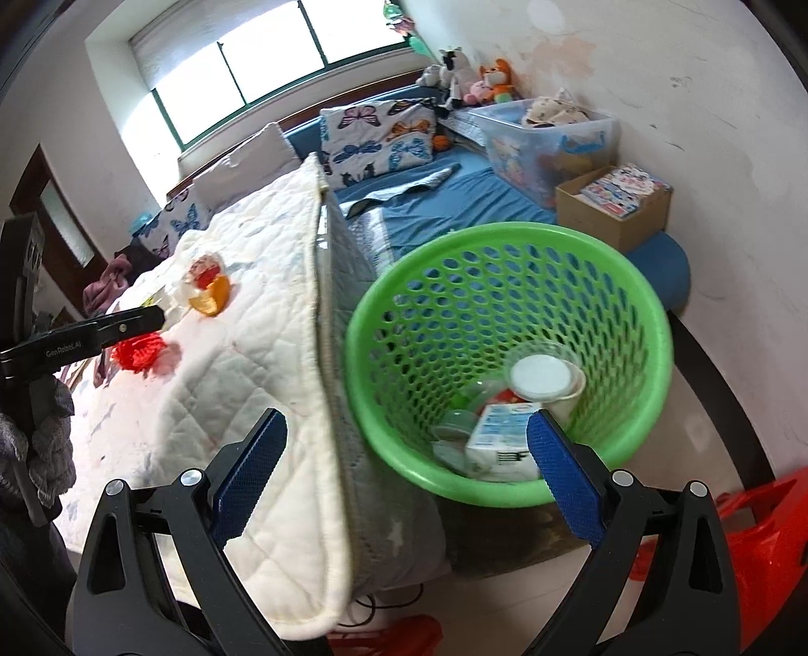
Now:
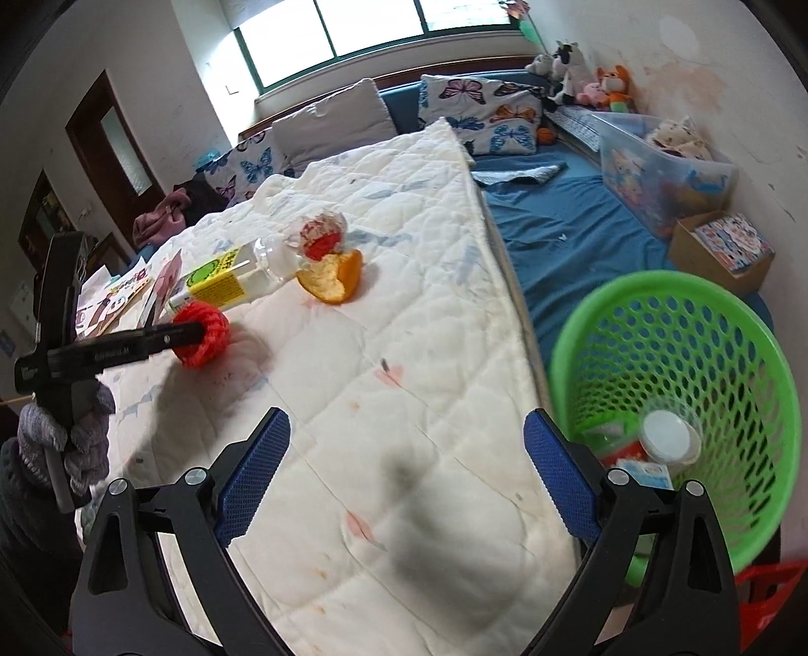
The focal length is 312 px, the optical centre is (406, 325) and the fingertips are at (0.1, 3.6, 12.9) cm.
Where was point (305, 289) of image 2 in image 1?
[196, 310]
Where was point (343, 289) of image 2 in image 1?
[215, 304]
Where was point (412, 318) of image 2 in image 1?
[252, 311]
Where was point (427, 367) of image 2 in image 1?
[254, 337]
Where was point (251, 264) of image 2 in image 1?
[164, 301]
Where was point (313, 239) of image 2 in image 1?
[199, 274]
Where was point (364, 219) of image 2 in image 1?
[242, 253]
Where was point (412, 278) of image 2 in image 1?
[258, 286]
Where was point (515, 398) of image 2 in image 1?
[299, 342]
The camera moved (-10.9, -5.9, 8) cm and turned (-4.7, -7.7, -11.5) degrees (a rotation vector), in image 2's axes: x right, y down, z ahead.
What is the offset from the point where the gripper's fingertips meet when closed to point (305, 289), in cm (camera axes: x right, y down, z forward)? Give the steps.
In image 1: (196, 310)
Lens distortion: too large to triangulate
Depth by eye ≈ 25.4 cm
Right of the camera ≈ -8.6 cm
Down from the camera ≈ -3.1 cm
Offset = (right, down, depth) - fingertips = (-8.6, -3.1, 25.4) - (0.1, 3.6, 12.9) = (-8.7, -6.7, 12.5) cm
Would closing now pinch that exact spot? no
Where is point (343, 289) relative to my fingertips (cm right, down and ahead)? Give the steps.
In image 1: (215, 304)
Lens distortion: too large to triangulate
Depth by eye ≈ 23.8 cm
Right of the camera = (x - centre x) × depth / focal length = (343 - 406) × 23.8 / 312 = -4.8 cm
Down from the camera = (y - centre y) × depth / focal length = (289 - 325) × 23.8 / 312 = -2.7 cm
Offset = (right, down, depth) - fingertips = (-4.8, -2.7, 23.8) - (0.1, 3.6, 12.9) = (-4.9, -6.3, 10.9) cm
Would closing now pinch that exact spot? no
